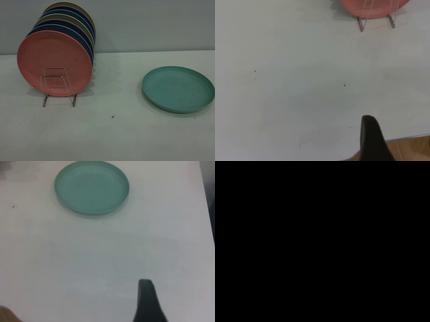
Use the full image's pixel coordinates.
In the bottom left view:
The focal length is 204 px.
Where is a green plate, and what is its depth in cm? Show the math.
Pixel: (92, 187)
Edge pixels: (54, 188), (129, 188)
Size in pixels = 129 - 54 = 75 px
Actual size: about 20.3 cm
Distance from the camera = focal length * actual size / size in pixels = 204 * 20.3 / 75 = 55.2 cm
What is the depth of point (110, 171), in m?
0.604
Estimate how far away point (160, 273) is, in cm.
46.5
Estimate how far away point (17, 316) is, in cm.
39.8
